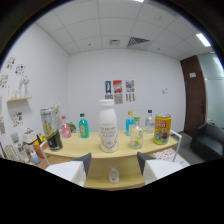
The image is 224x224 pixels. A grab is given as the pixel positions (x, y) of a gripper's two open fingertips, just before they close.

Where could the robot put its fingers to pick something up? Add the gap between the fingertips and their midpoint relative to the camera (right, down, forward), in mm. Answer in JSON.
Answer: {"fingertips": [[106, 172], [121, 171]], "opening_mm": 51, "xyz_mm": [7, 214, 260]}

